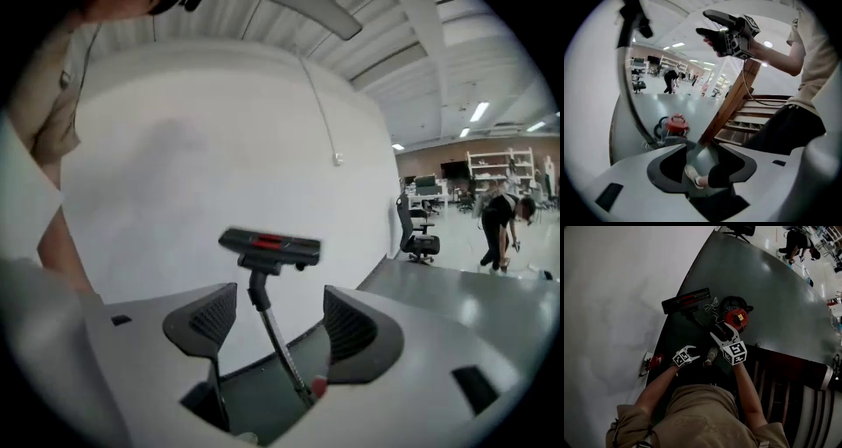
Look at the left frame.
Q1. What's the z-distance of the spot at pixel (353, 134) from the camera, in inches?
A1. Approx. 43.5 inches.

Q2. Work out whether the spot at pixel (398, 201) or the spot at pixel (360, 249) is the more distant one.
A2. The spot at pixel (398, 201).

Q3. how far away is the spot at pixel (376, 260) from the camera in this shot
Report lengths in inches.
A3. Approx. 54.0 inches.

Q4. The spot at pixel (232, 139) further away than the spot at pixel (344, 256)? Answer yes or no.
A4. No.

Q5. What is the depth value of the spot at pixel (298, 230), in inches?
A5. Approx. 31.7 inches.

